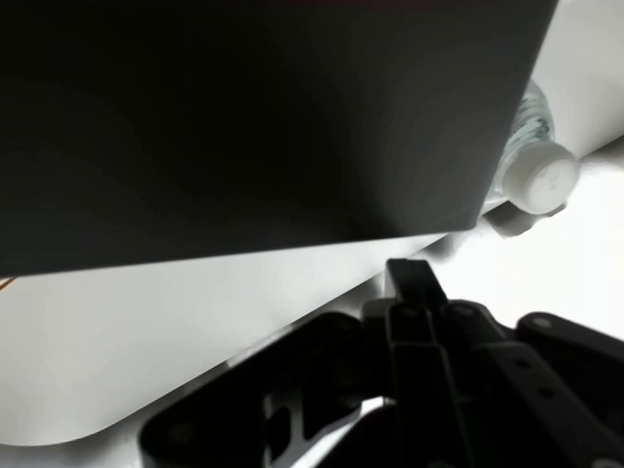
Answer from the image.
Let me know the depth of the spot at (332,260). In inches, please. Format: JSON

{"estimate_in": 18.3}

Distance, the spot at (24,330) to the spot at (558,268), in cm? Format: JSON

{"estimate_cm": 47.0}

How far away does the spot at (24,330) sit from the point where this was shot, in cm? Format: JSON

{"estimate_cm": 39.4}

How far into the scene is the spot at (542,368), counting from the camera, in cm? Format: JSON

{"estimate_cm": 9.4}

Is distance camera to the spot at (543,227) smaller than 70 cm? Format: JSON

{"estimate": true}

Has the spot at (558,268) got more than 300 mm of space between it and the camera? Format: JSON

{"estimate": true}

